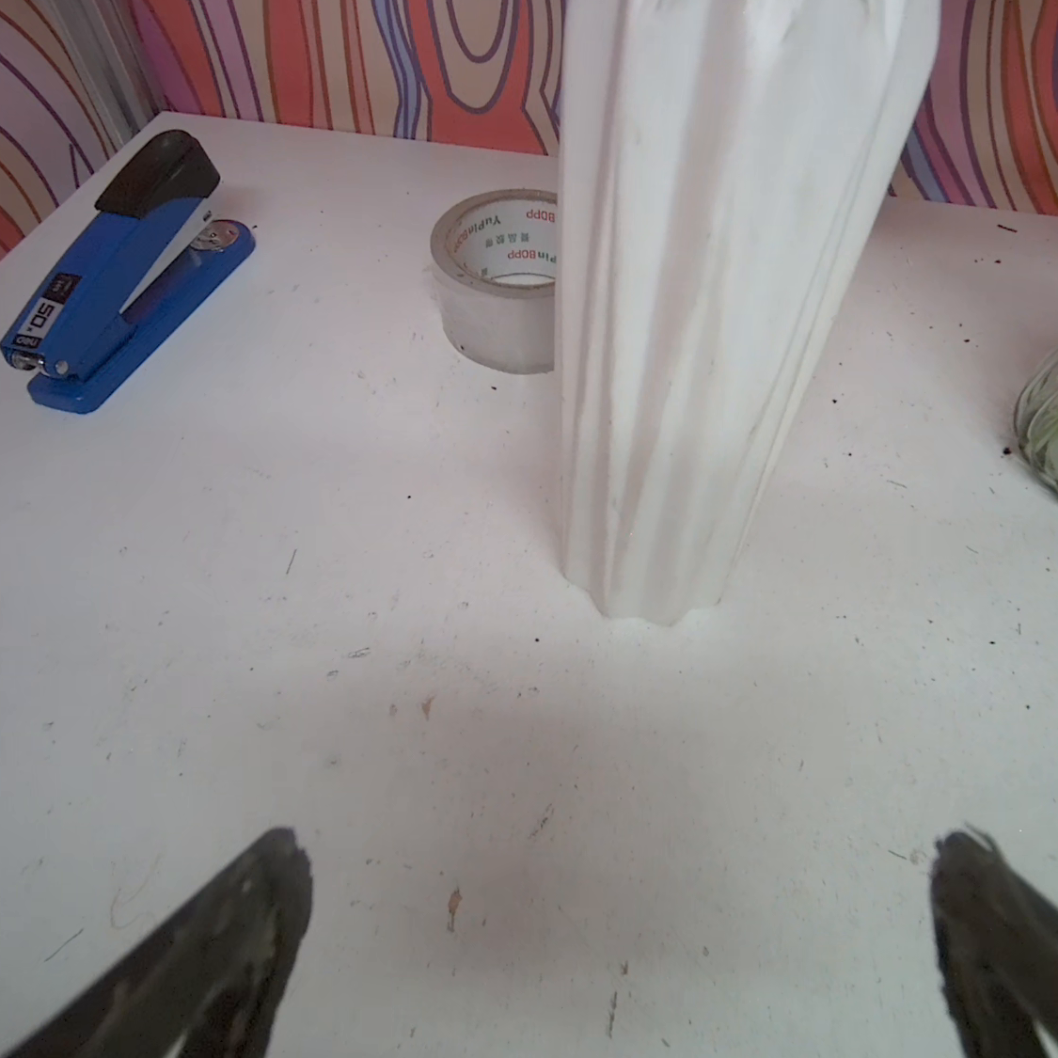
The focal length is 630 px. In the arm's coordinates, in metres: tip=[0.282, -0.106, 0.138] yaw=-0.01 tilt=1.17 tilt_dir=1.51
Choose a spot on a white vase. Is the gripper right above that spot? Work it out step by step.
White vase: pixel (744, 65)
Spot straight below the gripper: (557, 969)
Gap right in the picture ≈ 0.015 m
Gap up in the picture ≈ 0.103 m
Picture right, in the arm's axes = (cos(yaw), sin(yaw)) = (cos(-0.01), sin(-0.01)) = (1.000, -0.010)
Picture up, in the arm's axes = (-sin(yaw), cos(yaw)) = (0.010, 1.000)
Move = gap right × picture right + gap up × picture up = 0.015 × (1.000, -0.010) + 0.103 × (0.010, 1.000) = (0.016, 0.103) m
Goal = tip + move = (0.282, -0.106) + (0.016, 0.103) = (0.298, -0.003) m
Length of the move = √(0.016² + 0.103²) = 0.104 m
Lined up (within 0.02 m)? 0.104 ≥ 0.02, so no
